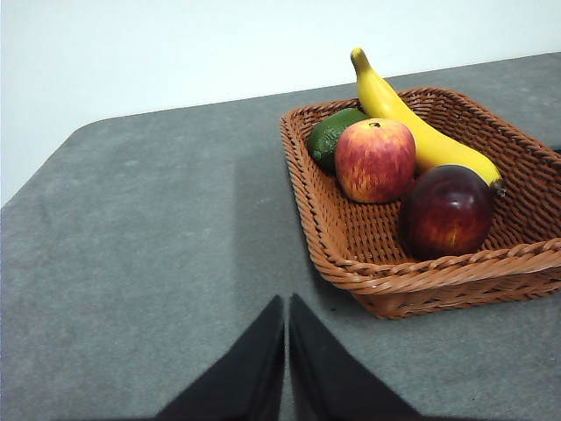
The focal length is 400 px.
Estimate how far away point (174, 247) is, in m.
0.36
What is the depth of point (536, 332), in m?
0.24
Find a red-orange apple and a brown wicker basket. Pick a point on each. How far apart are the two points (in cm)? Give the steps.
Red-orange apple: pixel (374, 151), depth ≈ 32.0 cm
Brown wicker basket: pixel (357, 253), depth ≈ 30.5 cm
Difference across the image ≈ 8.3 cm
Depth difference = 32.0 - 30.5 = 1.5 cm
Total distance = √(difference across the image² + depth difference²) = √(8.3² + 1.5²) = 8.4 cm
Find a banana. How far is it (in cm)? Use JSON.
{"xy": [436, 149], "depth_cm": 35.0}
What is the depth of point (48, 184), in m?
0.49
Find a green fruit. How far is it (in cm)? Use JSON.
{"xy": [322, 140], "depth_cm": 38.5}
